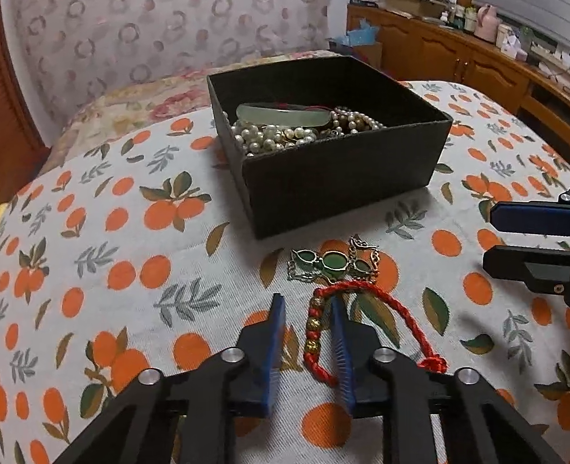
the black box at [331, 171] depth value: 136 mm
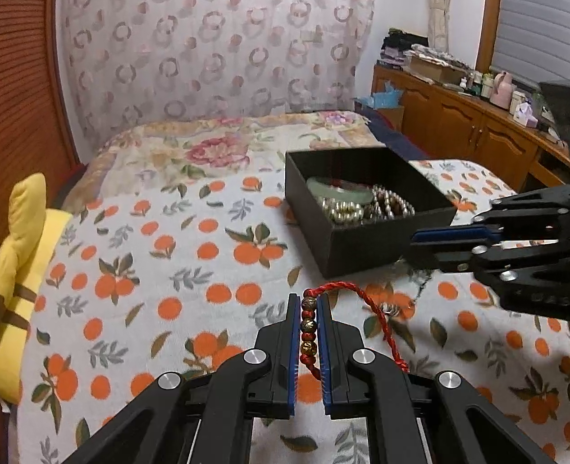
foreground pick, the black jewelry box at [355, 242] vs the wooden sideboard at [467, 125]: The black jewelry box
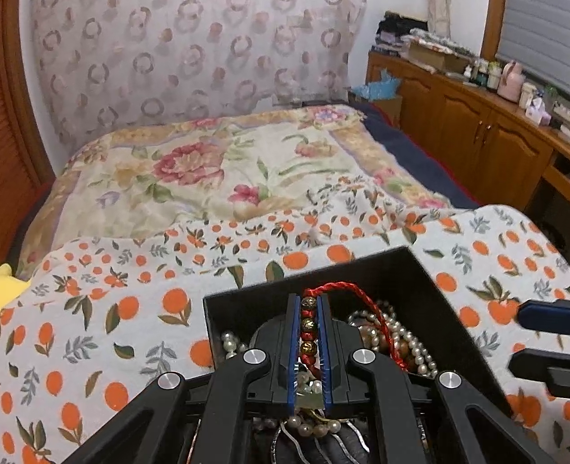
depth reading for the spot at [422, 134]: 1514 mm
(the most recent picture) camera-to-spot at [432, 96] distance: 1344 mm
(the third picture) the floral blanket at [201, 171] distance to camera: 868 mm
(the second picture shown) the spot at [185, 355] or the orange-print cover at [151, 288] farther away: The orange-print cover at [151, 288]
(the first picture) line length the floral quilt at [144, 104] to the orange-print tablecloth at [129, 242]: 1083 mm
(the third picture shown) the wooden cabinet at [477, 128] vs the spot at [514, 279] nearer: The spot at [514, 279]
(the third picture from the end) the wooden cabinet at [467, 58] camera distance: 989 mm
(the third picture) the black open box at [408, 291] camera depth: 169 mm
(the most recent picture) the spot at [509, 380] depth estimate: 139 mm
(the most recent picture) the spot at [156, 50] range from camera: 1352 mm
